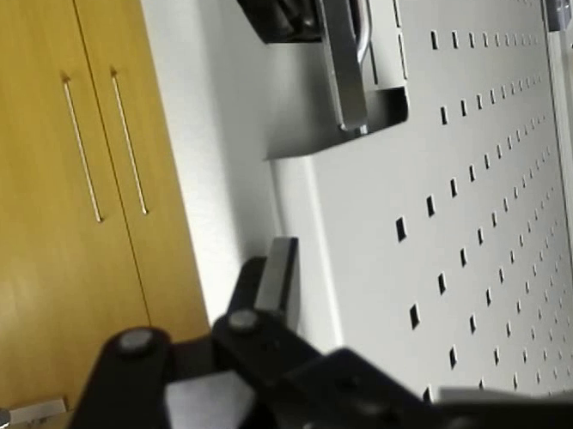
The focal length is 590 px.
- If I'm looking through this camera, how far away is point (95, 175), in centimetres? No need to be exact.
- About 291 cm.
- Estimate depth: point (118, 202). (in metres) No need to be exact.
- About 2.94 m.
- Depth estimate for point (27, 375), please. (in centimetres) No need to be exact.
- About 313 cm.
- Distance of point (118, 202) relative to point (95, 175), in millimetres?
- About 166 mm.
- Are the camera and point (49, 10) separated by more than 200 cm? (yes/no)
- Yes.
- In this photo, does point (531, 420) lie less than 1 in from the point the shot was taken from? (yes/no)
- No.
